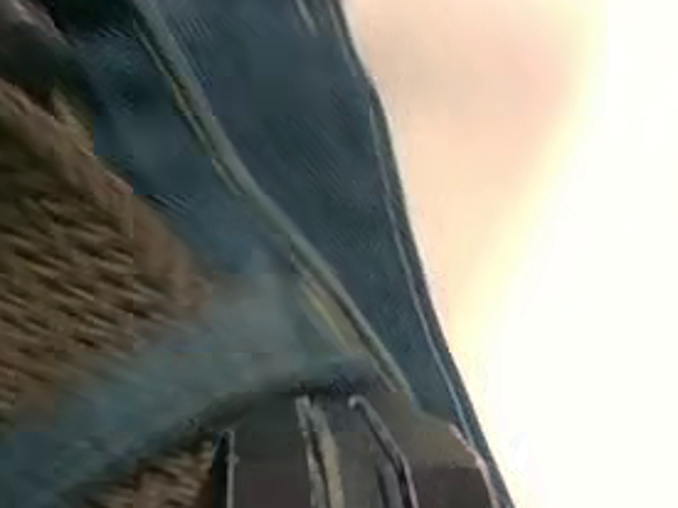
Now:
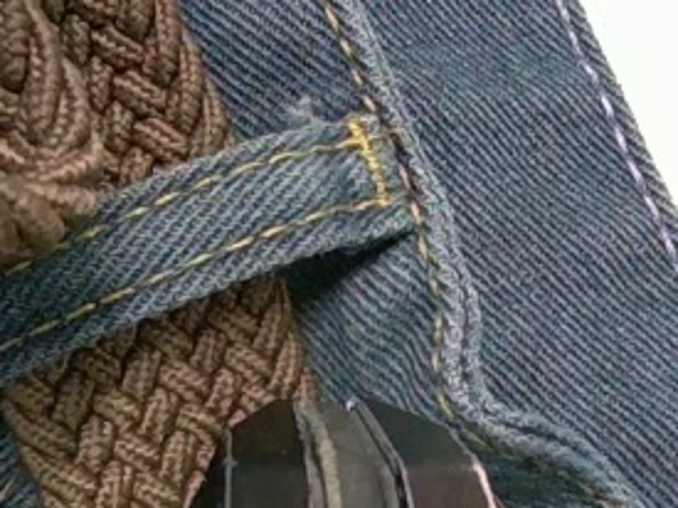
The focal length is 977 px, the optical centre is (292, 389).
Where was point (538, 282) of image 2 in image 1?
out of view
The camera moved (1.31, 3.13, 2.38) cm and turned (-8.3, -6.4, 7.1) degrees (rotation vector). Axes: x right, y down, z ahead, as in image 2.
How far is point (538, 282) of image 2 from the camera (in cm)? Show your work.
Match in image 1: out of view, so can't triangulate
Depth ≈ 10.6 cm
